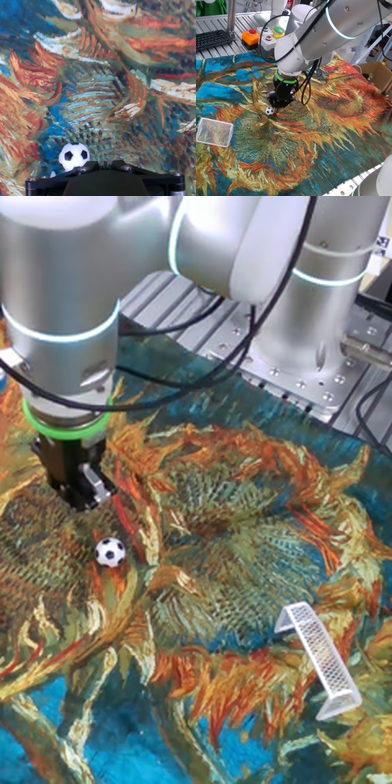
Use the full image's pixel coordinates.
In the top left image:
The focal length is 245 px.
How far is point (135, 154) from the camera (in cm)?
31.2
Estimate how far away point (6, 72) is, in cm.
28.6
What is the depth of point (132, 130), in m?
0.307
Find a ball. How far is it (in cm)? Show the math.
Pixel: (73, 156)
Edge pixels: (59, 162), (87, 148)
Size in pixels = sqrt((87 - 59)^2 + (162 - 148)^2) = 31 px
Physical size: about 3.6 cm
Depth = focal length * physical size / size in pixels = 245 * 3.6 / 31 = 28.5 cm
